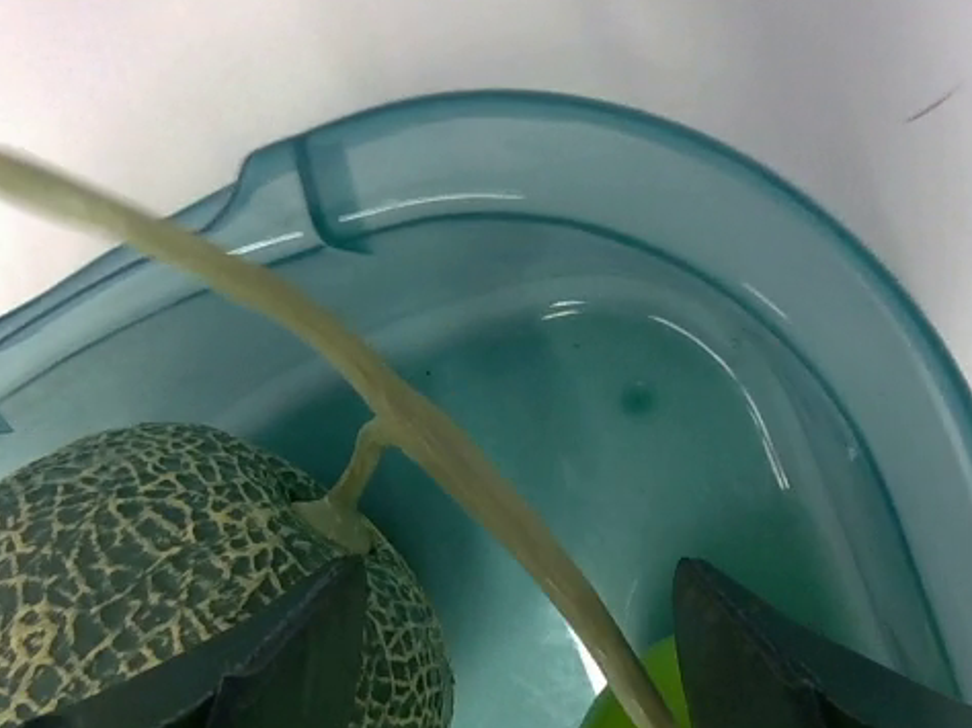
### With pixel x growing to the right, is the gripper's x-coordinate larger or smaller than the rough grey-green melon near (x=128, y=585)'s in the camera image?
larger

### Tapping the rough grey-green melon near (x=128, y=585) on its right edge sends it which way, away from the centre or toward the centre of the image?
away from the centre

